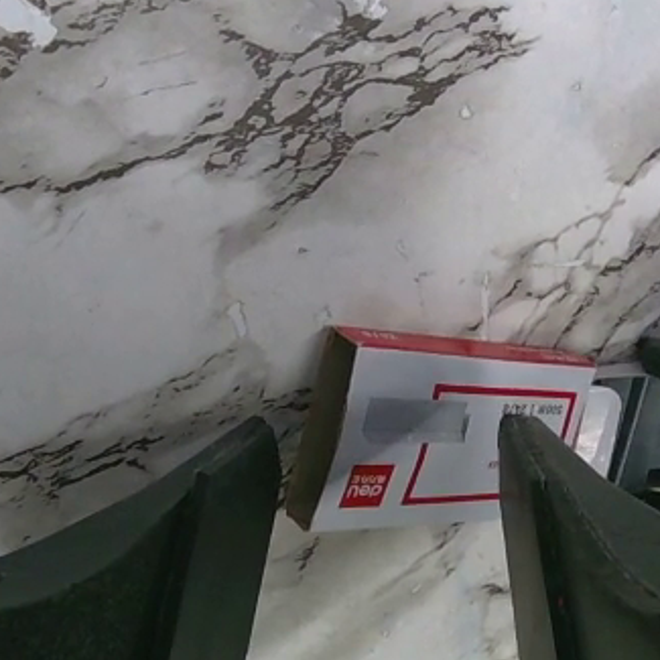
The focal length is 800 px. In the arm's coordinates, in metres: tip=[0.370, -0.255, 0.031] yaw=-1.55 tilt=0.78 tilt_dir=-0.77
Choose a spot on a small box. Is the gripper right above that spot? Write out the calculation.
Small box: pixel (409, 405)
Going straight down, the gripper lands at: (374, 424)
Error right in the picture ≈ 0.008 m
Error up in the picture ≈ 0.002 m
Picture right, in the arm's axes = (cos(yaw), sin(yaw)) = (cos(-1.55), sin(-1.55)) = (0.021, -1.000)
Picture up, in the arm's axes = (-sin(yaw), cos(yaw)) = (1.000, 0.021)
Move = error right × picture right + error up × picture up = 0.008 × (0.021, -1.000) + 0.002 × (1.000, 0.021) = (0.002, -0.008) m
Goal = tip + move = (0.370, -0.255) + (0.002, -0.008) = (0.372, -0.263) m
Distance to move = √(0.002² + (-0.008)²) = 0.008 m
Lined up (within 0.02 m)? 0.008 < 0.02, so yes
